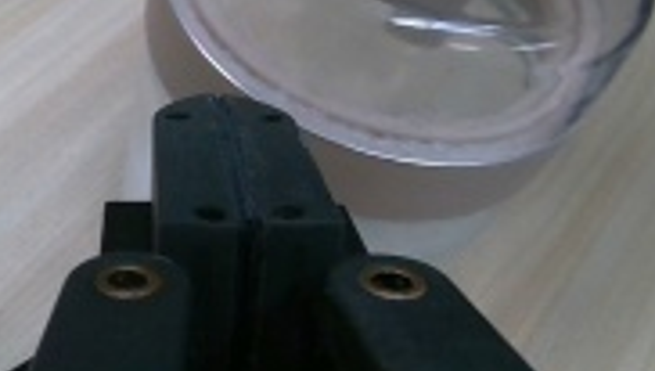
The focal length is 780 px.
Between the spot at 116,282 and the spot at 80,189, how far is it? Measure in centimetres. 13.6 centimetres
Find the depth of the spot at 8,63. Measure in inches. 8.6 inches
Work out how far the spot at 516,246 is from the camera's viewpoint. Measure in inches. 9.3 inches
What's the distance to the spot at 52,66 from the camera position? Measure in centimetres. 22.4 centimetres
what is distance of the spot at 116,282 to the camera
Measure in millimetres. 77 millimetres
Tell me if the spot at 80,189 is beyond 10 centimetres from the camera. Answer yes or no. Yes
